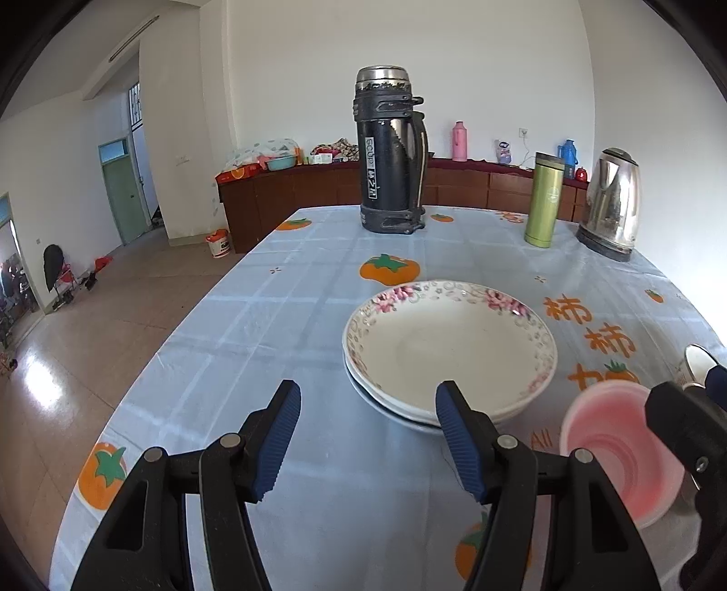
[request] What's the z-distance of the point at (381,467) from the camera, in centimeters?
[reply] 17.6
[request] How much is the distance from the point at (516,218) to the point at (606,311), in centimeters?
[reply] 39.3
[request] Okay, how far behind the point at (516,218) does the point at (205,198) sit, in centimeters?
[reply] 214.6
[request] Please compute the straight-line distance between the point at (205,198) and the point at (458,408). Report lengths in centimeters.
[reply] 359.3
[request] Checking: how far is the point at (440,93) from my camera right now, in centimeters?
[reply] 179.1
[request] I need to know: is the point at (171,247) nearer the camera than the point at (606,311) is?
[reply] No
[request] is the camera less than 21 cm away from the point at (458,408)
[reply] Yes
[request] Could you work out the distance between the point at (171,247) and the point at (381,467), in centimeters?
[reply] 432.0
